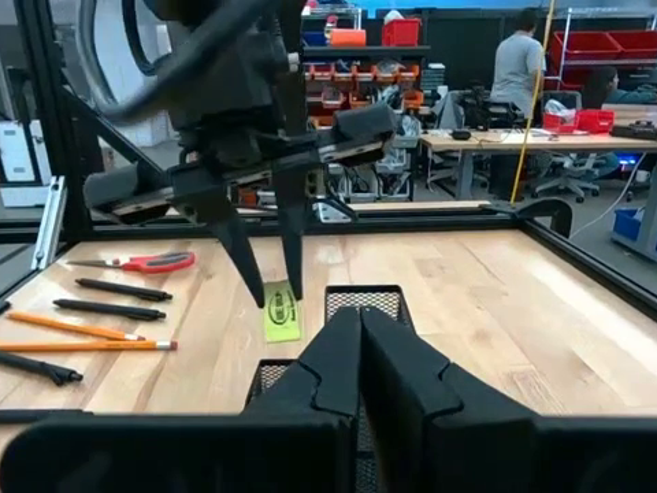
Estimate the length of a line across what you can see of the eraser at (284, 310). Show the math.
True size ≈ 2.0 cm
Opposite edges: (264, 313), (298, 309)
Size in the image = √((298 − 264)² + (313 − 309)²) = 34 px
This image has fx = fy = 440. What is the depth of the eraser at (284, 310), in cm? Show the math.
Distance = focal length × true size ÷ size in the image = 440 × 2.0 ÷ 34 = 25.9 cm
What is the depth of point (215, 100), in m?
0.209
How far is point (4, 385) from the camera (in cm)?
36.9
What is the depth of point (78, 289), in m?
0.544
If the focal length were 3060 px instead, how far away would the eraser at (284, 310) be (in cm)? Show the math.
Distance = focal length × true size ÷ size in the image = 3060 × 2.0 ÷ 34 = 180.0 cm
